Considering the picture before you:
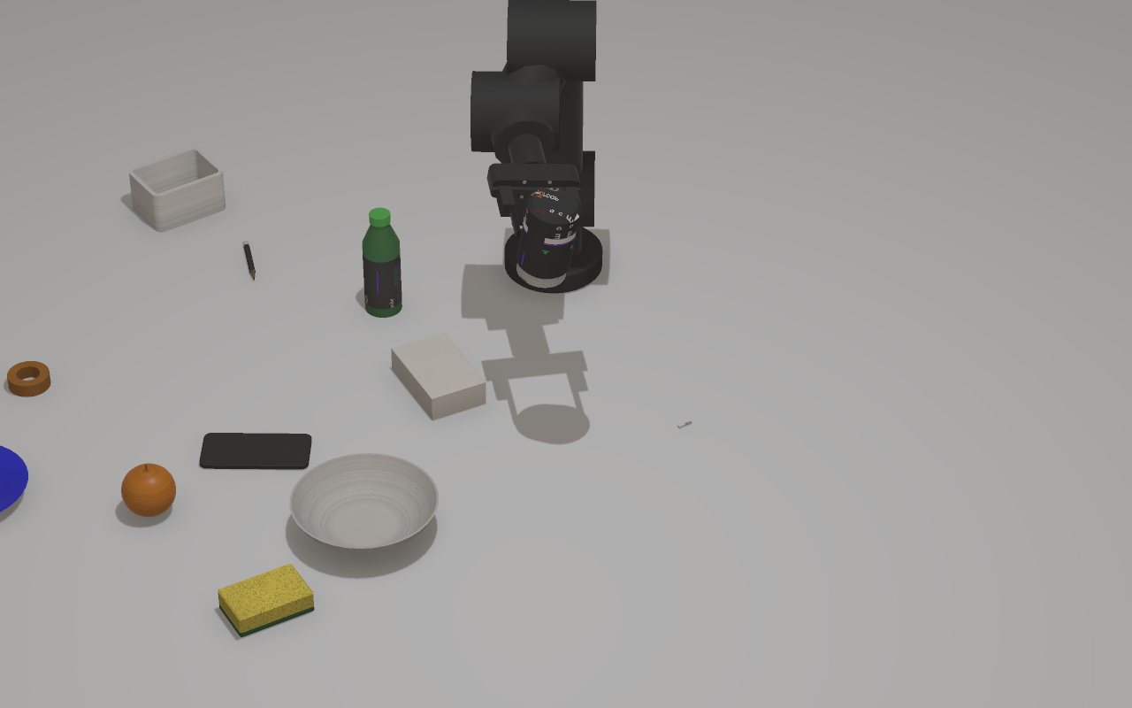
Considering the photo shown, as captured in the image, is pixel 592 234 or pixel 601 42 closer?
pixel 592 234

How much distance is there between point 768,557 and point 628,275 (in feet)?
2.13

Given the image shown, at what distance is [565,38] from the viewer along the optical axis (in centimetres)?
369.1

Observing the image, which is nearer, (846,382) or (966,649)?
(966,649)

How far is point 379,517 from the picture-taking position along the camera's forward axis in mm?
3617

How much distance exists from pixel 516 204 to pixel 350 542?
0.63 meters

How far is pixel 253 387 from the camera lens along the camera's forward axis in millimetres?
3847

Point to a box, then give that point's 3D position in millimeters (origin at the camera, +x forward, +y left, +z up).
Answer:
[439, 376], at (3804, 174, -31)

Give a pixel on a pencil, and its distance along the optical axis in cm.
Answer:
[249, 258], 408.2 cm

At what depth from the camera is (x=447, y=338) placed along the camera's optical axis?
3875 millimetres

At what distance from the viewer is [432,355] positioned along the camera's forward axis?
12.609 feet

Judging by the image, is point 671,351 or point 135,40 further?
point 135,40

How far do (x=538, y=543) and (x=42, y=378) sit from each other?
29.91 inches

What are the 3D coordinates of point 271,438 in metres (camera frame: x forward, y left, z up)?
(3.742, 0.397, -0.114)

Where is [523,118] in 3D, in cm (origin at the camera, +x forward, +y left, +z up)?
(367.9, 5.7, 31.2)

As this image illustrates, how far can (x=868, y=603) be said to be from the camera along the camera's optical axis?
3492mm

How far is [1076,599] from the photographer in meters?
3.50

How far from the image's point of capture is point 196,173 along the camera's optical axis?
13.913ft

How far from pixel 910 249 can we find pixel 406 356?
800 millimetres
